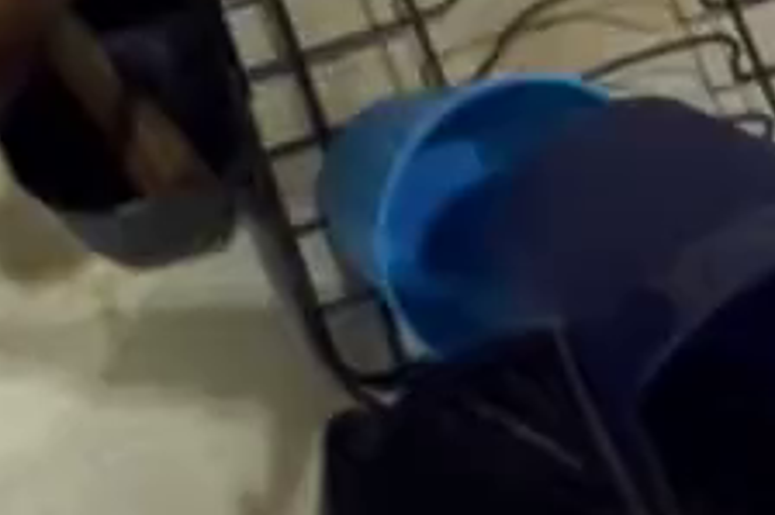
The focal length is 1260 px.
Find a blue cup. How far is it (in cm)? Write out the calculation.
Pixel: (423, 160)
Opposite edges: (399, 321), (484, 80)
Apparent size = sqrt((484 - 399)^2 + (321 - 80)^2) = 256 px
Physical size ≈ 6.1 cm
Depth = focal length * physical size / apparent size = 1260 * 6.1 / 256 = 30.0 cm
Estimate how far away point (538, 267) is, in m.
0.211
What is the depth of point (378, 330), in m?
0.412
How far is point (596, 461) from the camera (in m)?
0.152
